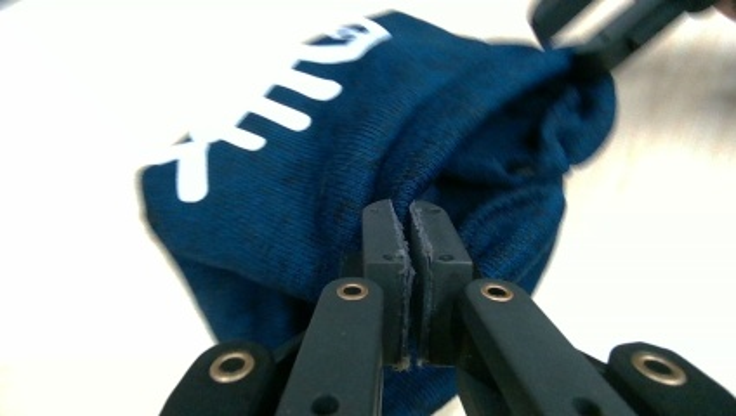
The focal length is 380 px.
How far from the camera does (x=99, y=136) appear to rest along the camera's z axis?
25.2 cm

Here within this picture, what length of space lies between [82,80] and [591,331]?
37.3 centimetres

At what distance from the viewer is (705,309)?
0.171 metres

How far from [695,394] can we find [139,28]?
40.4 centimetres

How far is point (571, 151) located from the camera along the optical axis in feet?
0.539

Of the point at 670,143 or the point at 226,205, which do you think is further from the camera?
the point at 670,143

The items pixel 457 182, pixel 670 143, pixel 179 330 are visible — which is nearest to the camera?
pixel 457 182

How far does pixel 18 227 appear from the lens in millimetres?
214

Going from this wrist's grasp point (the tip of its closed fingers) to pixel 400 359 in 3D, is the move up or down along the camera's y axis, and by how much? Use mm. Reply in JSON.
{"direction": "down", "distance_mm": 26}

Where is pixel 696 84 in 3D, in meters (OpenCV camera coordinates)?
(0.219, -0.083, 0.249)

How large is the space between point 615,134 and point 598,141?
7.9cm

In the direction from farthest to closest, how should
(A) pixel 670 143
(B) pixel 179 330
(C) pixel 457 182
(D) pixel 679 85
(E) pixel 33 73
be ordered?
(E) pixel 33 73, (D) pixel 679 85, (A) pixel 670 143, (B) pixel 179 330, (C) pixel 457 182

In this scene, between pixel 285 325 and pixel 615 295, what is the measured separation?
152 millimetres

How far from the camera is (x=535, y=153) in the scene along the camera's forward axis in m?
0.156

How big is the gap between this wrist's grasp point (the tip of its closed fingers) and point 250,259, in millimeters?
50

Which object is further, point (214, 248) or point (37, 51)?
point (37, 51)

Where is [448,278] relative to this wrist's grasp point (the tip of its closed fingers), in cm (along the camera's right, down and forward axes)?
(0.7, 0.7, -3.6)

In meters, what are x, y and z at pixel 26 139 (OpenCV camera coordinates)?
(-0.231, -0.047, 0.253)

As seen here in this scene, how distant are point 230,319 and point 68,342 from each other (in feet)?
0.301

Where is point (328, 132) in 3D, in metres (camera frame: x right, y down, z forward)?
(-0.017, -0.032, 0.160)

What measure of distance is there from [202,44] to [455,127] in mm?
259

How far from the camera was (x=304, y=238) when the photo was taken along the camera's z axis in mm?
127

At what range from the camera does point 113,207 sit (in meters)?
0.218

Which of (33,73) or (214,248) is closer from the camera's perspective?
(214,248)

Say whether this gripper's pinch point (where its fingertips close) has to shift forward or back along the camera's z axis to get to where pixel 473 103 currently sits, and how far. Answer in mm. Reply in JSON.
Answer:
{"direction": "forward", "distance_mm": 28}

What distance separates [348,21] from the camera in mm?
309

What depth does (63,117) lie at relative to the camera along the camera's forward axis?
264 mm
